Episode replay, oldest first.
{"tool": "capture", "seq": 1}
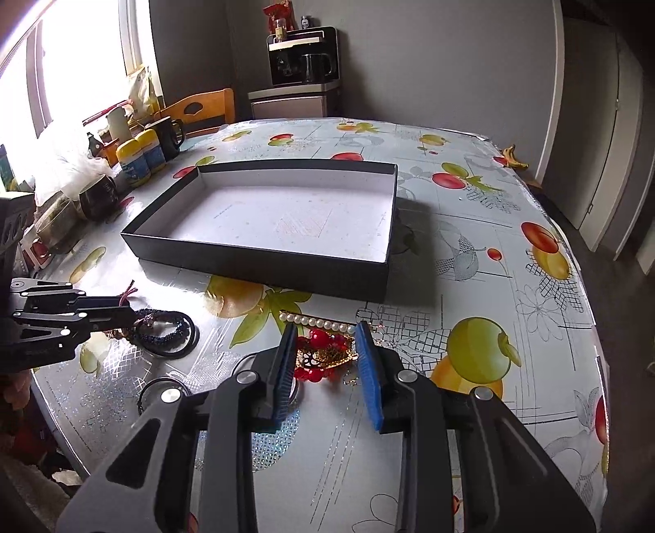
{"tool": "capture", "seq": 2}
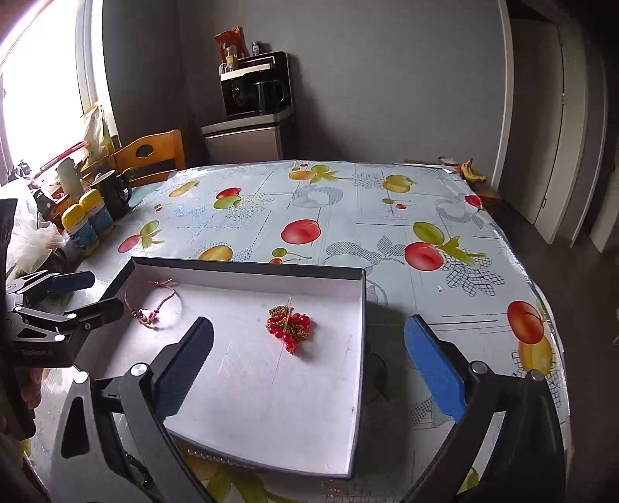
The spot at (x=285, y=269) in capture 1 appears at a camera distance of 18.3cm.
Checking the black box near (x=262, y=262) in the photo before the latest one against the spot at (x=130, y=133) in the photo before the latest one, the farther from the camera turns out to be the spot at (x=130, y=133) in the photo before the latest one.
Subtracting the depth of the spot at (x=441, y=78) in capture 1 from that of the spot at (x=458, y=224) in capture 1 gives -70.1cm.
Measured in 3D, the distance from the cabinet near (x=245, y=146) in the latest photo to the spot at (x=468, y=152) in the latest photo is 125.4cm.
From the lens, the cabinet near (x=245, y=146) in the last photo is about 100.2cm away.
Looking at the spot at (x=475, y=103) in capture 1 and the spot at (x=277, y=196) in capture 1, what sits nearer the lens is the spot at (x=277, y=196) in capture 1.
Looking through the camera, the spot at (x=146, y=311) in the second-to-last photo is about 18.7cm away.
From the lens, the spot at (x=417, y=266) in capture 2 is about 25.5cm away.
